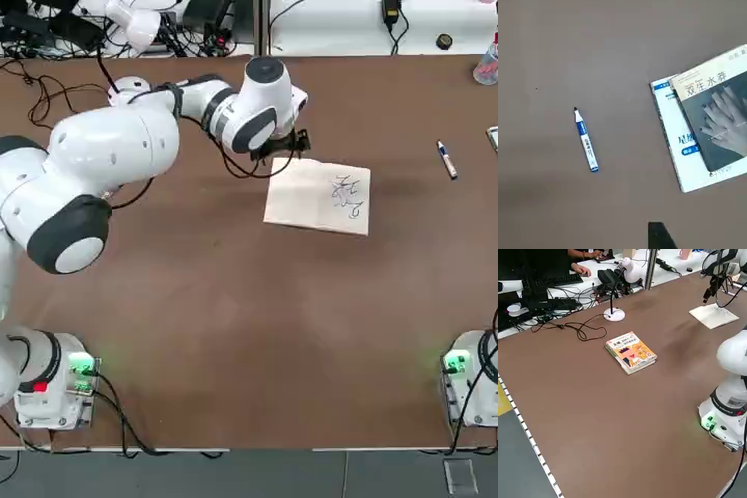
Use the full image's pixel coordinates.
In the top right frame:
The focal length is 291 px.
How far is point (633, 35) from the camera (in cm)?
58.7
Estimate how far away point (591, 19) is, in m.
0.583
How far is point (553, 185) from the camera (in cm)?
59.6
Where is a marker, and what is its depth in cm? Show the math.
Position in the image: (587, 140)
Opposite edges: (575, 107), (595, 172)
Apparent size = √((595 − 575)² + (172 − 107)²) = 68 px
Real size ≈ 13.8 cm
Depth = focal length × real size / apparent size = 291 × 13.8 / 68 = 59.1 cm
